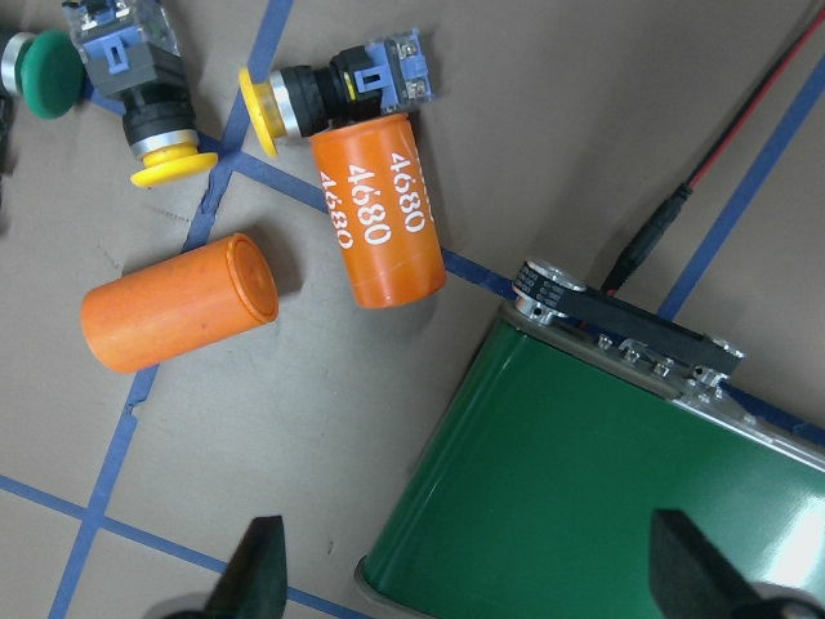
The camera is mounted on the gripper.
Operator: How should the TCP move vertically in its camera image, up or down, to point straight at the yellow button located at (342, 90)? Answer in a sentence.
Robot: In image space, the end effector points at the yellow button located at (342, 90) after moving up.
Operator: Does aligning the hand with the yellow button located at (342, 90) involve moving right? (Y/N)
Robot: N.
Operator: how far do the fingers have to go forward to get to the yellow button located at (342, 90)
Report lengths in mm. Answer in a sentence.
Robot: Along the gripper's pointing direction, the yellow button located at (342, 90) lies ahead of the fingertips by 108 mm.
